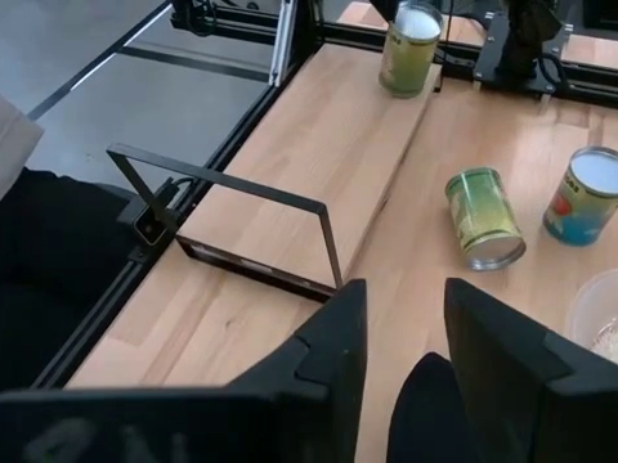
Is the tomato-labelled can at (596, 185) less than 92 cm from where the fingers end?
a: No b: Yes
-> b
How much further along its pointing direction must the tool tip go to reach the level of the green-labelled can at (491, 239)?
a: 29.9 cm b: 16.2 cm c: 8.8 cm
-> a
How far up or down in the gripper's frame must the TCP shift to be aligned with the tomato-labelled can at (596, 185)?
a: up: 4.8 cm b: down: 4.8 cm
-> b
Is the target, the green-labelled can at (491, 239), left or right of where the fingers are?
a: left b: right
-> b
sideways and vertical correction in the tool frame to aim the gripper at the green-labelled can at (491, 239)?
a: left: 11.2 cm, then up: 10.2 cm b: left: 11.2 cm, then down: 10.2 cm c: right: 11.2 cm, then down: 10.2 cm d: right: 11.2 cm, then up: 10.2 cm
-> c
